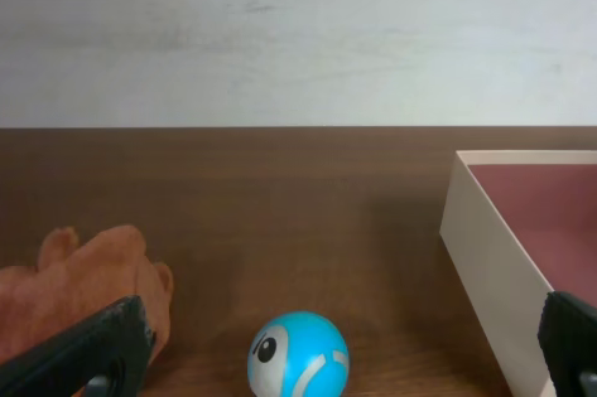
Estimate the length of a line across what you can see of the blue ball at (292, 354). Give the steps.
Physical span: about 5.5 cm
Opposite edges: (249, 354), (347, 354)
Span in the image = 347 - 249 = 98 px
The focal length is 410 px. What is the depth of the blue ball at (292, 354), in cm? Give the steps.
Depth = focal length * physical span / span in the image = 410 * 5.5 / 98 = 23.0 cm
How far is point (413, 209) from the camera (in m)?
0.443
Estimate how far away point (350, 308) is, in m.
0.321
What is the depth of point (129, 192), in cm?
44.2
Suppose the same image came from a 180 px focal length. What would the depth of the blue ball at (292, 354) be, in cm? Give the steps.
Depth = focal length * physical span / span in the image = 180 * 5.5 / 98 = 10.1 cm
